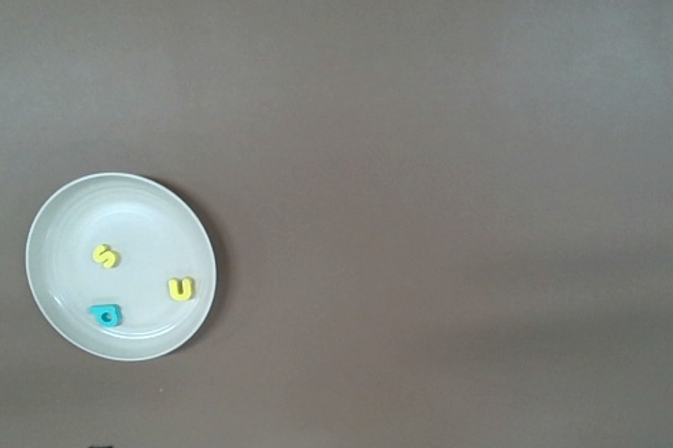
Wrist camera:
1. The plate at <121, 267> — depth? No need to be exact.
About 22 in.
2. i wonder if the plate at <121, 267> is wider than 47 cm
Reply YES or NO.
NO.
